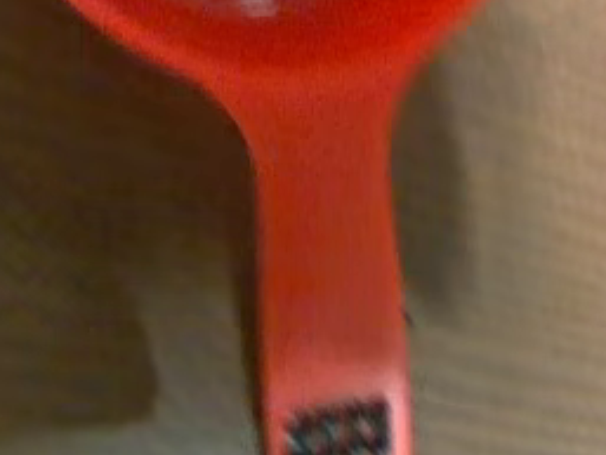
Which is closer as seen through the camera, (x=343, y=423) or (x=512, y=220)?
(x=343, y=423)

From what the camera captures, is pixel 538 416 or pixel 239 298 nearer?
pixel 239 298

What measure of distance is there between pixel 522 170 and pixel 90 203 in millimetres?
69

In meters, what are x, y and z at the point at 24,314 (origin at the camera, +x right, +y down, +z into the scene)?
(-0.037, 0.012, 0.107)

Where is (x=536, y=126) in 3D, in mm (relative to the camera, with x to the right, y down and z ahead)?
(40, -17, 129)

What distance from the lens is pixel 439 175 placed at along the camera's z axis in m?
0.124

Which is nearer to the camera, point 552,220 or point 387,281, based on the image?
point 387,281

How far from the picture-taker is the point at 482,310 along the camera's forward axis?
5.11 inches

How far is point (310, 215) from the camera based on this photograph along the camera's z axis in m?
0.094

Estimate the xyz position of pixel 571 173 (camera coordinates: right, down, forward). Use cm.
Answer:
(4.8, -1.0, 13.3)

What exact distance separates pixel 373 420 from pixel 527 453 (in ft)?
0.150

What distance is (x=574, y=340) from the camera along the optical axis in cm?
13.7

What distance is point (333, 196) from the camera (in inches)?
3.70

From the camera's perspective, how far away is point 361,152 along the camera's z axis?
0.306ft

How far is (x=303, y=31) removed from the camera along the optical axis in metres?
0.096

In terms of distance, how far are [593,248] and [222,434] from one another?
0.241ft

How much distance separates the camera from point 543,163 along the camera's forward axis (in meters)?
0.131

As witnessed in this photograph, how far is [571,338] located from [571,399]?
1.2cm

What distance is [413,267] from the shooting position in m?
0.125
